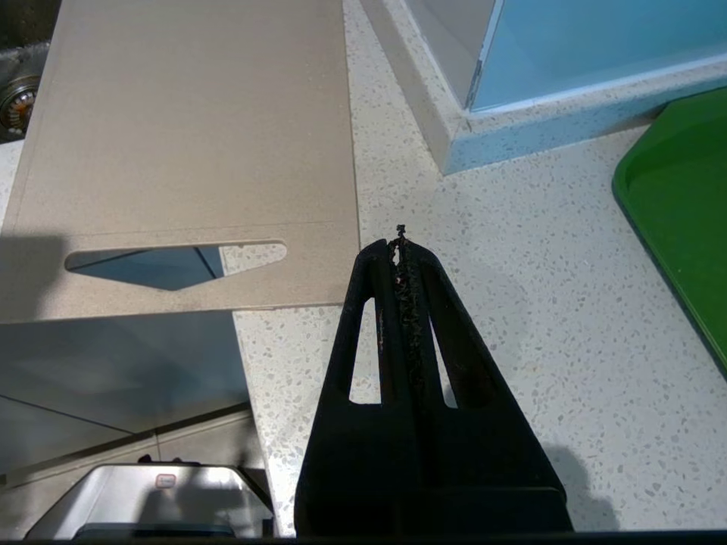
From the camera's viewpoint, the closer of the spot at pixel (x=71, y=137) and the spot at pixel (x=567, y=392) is the spot at pixel (x=567, y=392).
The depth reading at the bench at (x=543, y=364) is 0.332 meters.
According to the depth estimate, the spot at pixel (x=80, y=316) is 0.330 meters from the camera.
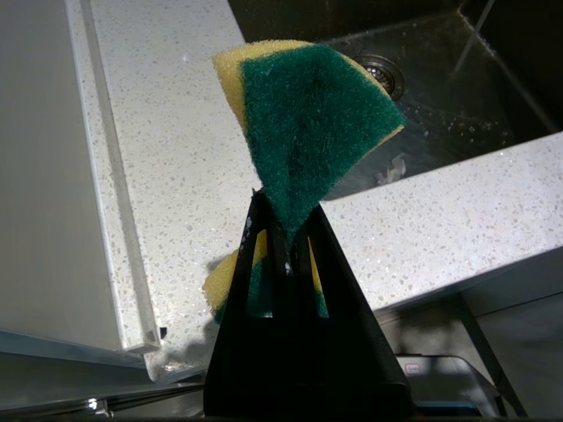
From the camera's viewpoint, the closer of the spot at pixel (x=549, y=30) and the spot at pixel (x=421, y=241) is the spot at pixel (x=421, y=241).
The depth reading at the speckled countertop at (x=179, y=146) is 0.320 meters.
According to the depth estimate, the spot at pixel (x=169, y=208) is 0.297 meters from the camera.
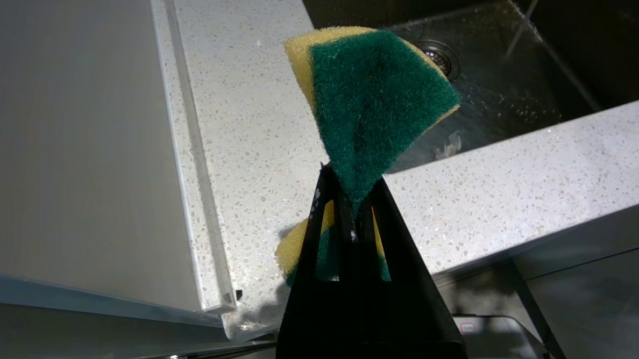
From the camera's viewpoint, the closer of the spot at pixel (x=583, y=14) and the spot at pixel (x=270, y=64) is the spot at pixel (x=270, y=64).
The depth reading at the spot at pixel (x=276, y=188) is 0.302 meters.
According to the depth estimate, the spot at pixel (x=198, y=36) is 0.364 meters from the camera.
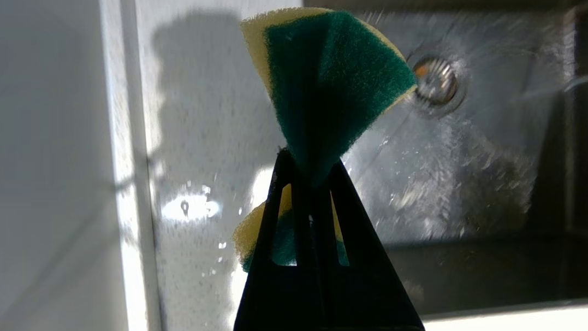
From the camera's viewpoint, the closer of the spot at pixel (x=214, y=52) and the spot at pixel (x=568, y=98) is the spot at pixel (x=214, y=52).
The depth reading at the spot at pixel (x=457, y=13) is 0.552 meters.
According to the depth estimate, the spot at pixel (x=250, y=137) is 0.320 meters from the camera.
